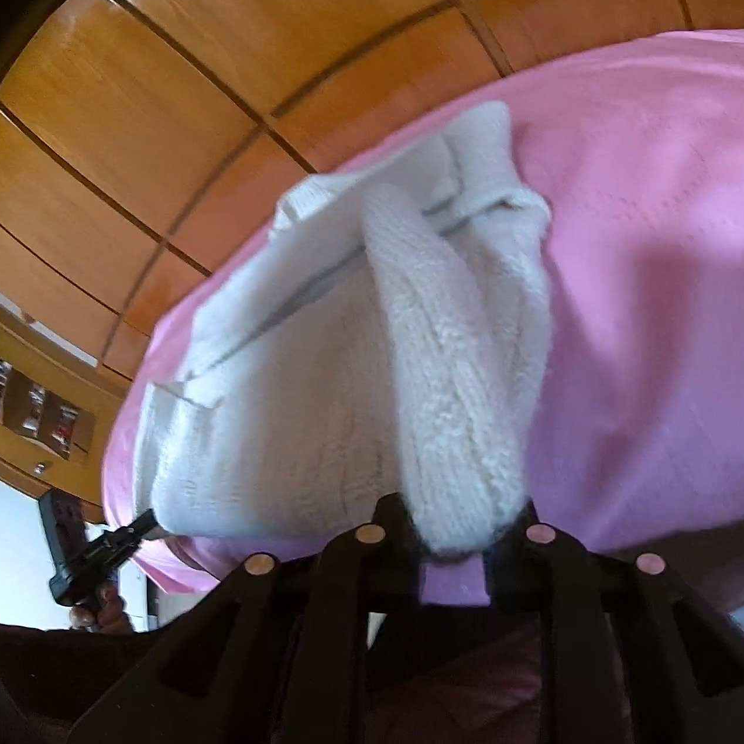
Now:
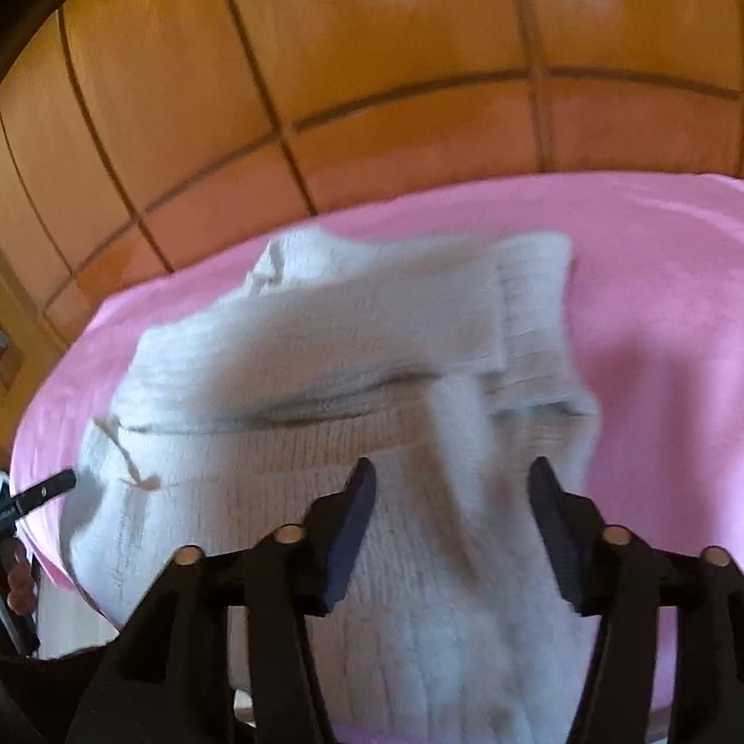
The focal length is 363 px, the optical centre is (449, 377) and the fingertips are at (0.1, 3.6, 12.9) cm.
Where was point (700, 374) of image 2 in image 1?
[645, 158]
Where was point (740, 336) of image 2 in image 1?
[686, 128]
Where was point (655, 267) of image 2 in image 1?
[599, 105]
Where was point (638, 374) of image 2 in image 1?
[583, 170]
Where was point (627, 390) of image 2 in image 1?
[577, 186]
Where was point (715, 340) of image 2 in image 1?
[658, 134]
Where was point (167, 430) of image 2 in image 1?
[224, 357]
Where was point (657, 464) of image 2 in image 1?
[611, 227]
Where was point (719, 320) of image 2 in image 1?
[663, 121]
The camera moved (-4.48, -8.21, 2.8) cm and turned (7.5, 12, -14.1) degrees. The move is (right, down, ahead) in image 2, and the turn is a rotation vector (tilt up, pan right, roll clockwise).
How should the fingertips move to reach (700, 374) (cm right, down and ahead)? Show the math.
Match in image 1: (645, 158)
Lens distortion: too large to triangulate
Depth ≈ 18.4 cm
Right of the camera ≈ 15.4 cm
Down from the camera ≈ -0.2 cm
From the fingertips = (right, down, depth) - fingertips = (15.4, -0.2, 18.4) - (0.1, 3.6, 12.9) = (15.3, -3.8, 5.5) cm
If I closed now, would that point be between the fingertips? no
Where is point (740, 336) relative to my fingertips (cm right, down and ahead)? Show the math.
Match in image 1: (686, 128)
Lens distortion: too large to triangulate
Depth ≈ 19.1 cm
Right of the camera ≈ 20.3 cm
Down from the camera ≈ -2.8 cm
From the fingertips = (right, down, depth) - fingertips = (20.3, -2.8, 19.1) - (0.1, 3.6, 12.9) = (20.2, -6.4, 6.2) cm
If I closed now, would that point be between the fingertips? no
